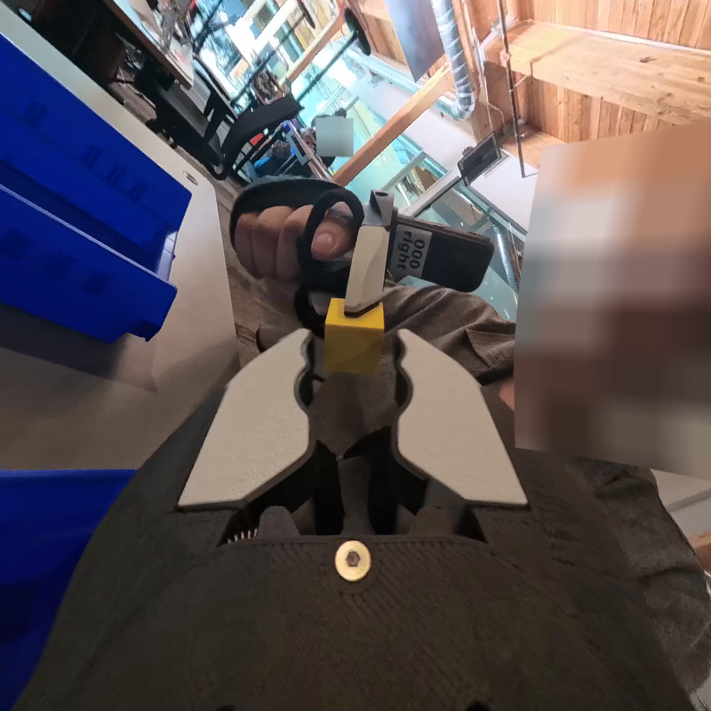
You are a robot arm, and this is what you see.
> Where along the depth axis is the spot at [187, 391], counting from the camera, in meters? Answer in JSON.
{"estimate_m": 0.329}
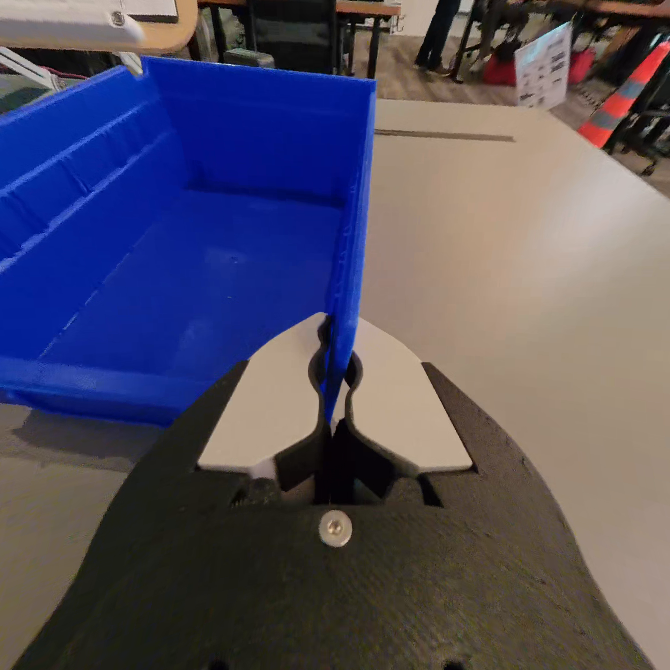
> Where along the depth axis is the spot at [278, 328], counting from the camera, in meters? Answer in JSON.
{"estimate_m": 0.210}
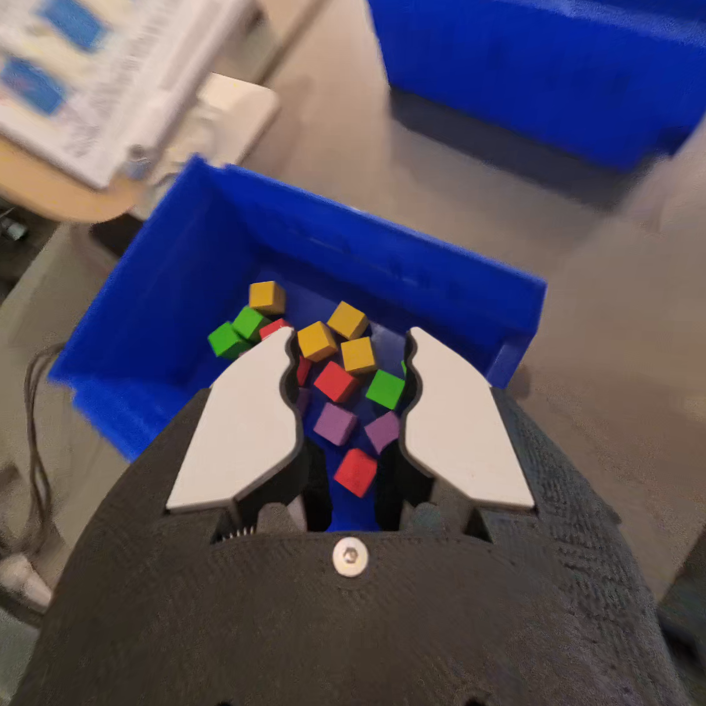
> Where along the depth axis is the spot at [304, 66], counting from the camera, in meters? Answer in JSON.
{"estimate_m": 0.380}
